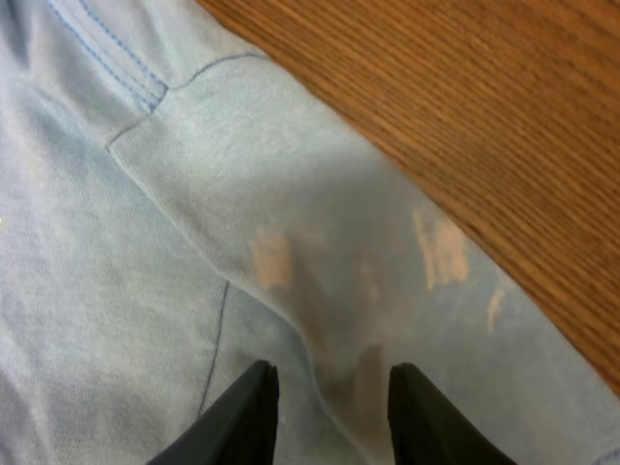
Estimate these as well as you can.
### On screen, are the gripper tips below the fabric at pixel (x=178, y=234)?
yes

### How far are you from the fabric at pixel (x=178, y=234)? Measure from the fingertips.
2.4 inches

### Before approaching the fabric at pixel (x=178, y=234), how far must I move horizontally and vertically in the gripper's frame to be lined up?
1.7 inches left and 0.8 inches up

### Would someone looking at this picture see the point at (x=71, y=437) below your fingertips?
yes

